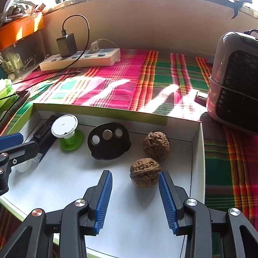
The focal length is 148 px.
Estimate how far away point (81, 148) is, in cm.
17.3
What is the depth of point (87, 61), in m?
0.325
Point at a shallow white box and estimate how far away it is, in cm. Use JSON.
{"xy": [58, 185], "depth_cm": 14.3}
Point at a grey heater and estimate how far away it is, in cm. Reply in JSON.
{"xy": [250, 84], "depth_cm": 12.3}
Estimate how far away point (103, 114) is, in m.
0.174
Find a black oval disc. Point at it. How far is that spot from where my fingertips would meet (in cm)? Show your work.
Where the fingertips would meet: at (135, 177), depth ≈ 12.9 cm
Black oval disc: at (109, 141), depth ≈ 15.5 cm
Ahead = object depth − fingertip depth = 15.5 − 12.9 = 2.6 cm
Right of the fingertips ≈ -2.8 cm
Down from the fingertips ≈ -3.2 cm
Straight-line distance = √(ahead² + right² + down²) = √(2.6² + (-2.8)² + (-3.2)²) = 5.0 cm
